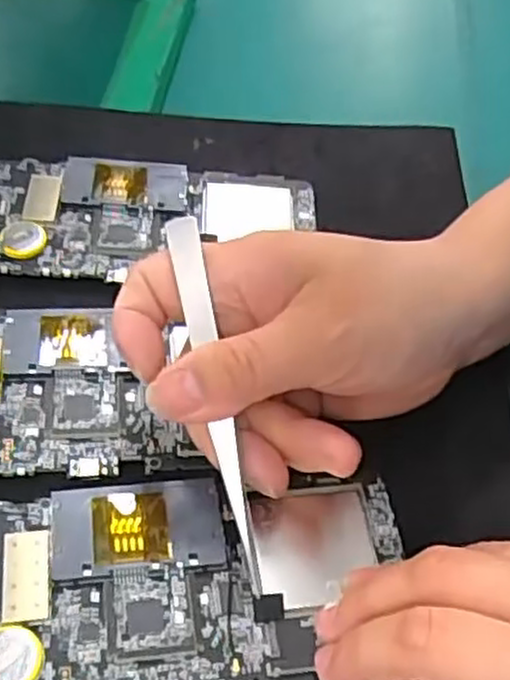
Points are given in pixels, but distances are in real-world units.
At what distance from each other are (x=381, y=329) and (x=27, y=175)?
0.20 meters

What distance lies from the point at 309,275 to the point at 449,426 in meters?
0.10

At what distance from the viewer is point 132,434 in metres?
0.28

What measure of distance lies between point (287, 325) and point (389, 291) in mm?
35

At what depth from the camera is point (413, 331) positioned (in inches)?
9.51

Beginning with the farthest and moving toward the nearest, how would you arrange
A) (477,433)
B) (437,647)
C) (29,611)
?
(477,433), (29,611), (437,647)

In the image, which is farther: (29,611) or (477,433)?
(477,433)

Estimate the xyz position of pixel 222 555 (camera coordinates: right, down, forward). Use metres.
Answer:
(-0.011, 0.072, 0.253)

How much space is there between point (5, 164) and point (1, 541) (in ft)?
0.61

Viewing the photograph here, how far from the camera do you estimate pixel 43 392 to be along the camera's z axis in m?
0.28

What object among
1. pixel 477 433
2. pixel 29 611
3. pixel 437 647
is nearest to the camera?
pixel 437 647

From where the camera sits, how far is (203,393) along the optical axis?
0.23m

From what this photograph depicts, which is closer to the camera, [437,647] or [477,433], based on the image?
[437,647]

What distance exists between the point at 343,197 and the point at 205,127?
82 mm

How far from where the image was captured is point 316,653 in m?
0.23

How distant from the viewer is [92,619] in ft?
0.78

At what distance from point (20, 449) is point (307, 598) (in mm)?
113

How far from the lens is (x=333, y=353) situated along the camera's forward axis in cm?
23.4

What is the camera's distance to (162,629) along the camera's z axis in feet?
0.78

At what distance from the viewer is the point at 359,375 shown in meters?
0.24

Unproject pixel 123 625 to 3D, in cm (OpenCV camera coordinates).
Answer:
(-4.2, 9.0, 23.6)

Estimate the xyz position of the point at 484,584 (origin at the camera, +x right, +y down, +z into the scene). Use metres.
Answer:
(0.059, 0.064, 0.200)
